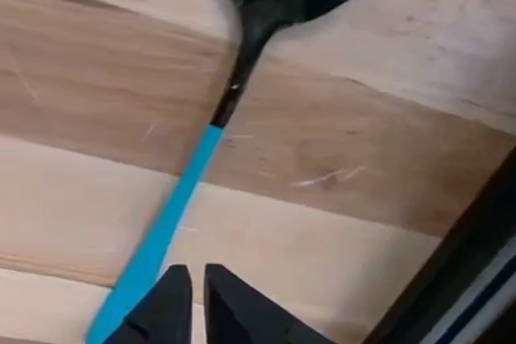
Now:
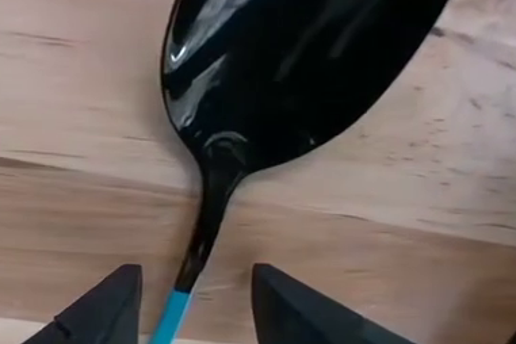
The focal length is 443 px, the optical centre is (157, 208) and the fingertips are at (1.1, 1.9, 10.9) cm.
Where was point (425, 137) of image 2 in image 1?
[420, 14]
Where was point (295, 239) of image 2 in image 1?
[307, 97]
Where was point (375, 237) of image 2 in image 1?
[369, 102]
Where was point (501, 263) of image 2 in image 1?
[466, 137]
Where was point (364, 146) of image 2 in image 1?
[371, 17]
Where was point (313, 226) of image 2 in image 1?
[322, 87]
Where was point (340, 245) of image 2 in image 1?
[341, 107]
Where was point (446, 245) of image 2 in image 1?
[423, 116]
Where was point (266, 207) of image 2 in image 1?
[287, 65]
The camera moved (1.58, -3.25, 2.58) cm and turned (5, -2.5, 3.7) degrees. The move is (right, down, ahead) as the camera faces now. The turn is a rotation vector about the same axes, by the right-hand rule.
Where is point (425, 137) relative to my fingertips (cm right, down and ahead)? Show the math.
Match in image 1: (420, 14)
Lens distortion: small
Without the rotation = (420, 14) rotated by (-5, 2.5, -3.7) degrees = (425, 37)
Shift in y = 37 - 137 = -100 px
Pixels from centre = 37 - 208 = -171 px
Depth = (focal length * move down - pixels from centre * move ahead) / shift = (443 * (-3.25) - (-171) * 2.58) / (-100) = (-1439.75 - (-441.18)) / (-100) = -998.57 / (-100) = 10.0 cm
Right of the camera = (x - centre x) * depth / focal length = (425 - 157) * 10.0 / 443 = 6.0 cm
Down from the camera = (y - centre y) * depth / focal length = (137 - 208) * 10.0 / 443 = -1.6 cm
Offset = (right, down, depth) - fingertips = (6.0, -1.6, 10.0) - (1.1, 1.9, 10.9) = (4.9, -3.5, -0.9) cm
Is that point where the fingertips would close? no
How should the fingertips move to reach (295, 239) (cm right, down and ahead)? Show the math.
Match in image 1: (307, 97)
Lens distortion: small
Without the rotation = (307, 97) rotated by (-5, 2.5, -3.7) degrees = (320, 126)
Shift in y = 126 - 239 = -113 px
Pixels from centre = 126 - 208 = -82 px
Depth = (focal length * move down - pixels from centre * move ahead) / shift = (443 * (-3.25) - (-82) * 2.58) / (-113) = (-1439.75 - (-211.56)) / (-113) = -1228.19 / (-113) = 10.9 cm
Right of the camera = (x - centre x) * depth / focal length = (295 - 157) * 10.9 / 443 = 3.4 cm
Down from the camera = (y - centre y) * depth / focal length = (239 - 208) * 10.9 / 443 = 0.8 cm
Offset = (right, down, depth) - fingertips = (3.4, 0.8, 10.9) - (1.1, 1.9, 10.9) = (2.3, -1.1, 0.0) cm
Is that point where the fingertips would close? maybe
